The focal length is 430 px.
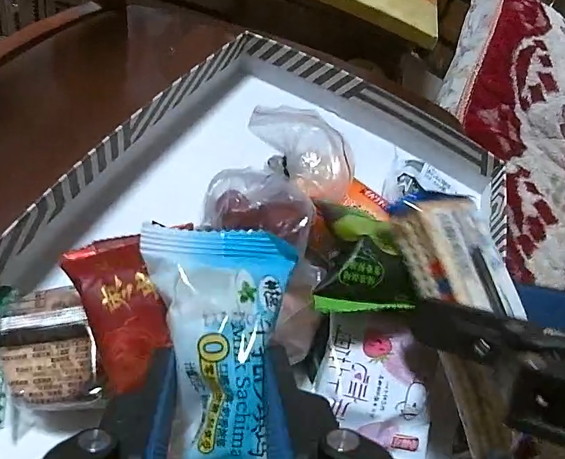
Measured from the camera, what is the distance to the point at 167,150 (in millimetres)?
252

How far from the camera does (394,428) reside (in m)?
0.162

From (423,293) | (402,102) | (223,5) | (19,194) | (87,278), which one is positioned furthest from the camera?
(223,5)

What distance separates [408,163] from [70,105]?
23.7cm

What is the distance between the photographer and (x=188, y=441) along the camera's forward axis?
10.6 centimetres

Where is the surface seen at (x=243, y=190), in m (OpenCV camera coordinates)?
(-0.016, -0.017, 0.182)

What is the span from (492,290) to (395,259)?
4.5 cm

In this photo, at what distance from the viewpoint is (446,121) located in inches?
14.66

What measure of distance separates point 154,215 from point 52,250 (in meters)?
0.059

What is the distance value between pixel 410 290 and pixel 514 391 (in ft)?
0.253

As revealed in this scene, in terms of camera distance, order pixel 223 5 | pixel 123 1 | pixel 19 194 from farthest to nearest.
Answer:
pixel 223 5 → pixel 123 1 → pixel 19 194

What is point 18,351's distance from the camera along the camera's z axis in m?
0.136

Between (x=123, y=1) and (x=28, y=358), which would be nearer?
(x=28, y=358)

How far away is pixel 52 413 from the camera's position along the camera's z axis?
0.479 feet

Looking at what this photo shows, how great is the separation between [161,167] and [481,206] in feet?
0.768

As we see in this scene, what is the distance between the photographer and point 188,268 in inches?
4.87

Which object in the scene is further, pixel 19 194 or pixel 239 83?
pixel 239 83

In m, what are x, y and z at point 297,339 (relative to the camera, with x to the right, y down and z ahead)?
(0.007, 0.044, 0.167)

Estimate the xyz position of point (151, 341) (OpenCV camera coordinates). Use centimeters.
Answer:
(-4.1, 3.6, 12.7)

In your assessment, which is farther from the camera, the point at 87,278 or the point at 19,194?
the point at 19,194

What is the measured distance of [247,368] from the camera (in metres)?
0.114

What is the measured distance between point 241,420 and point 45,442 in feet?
0.315

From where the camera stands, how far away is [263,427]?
110 mm
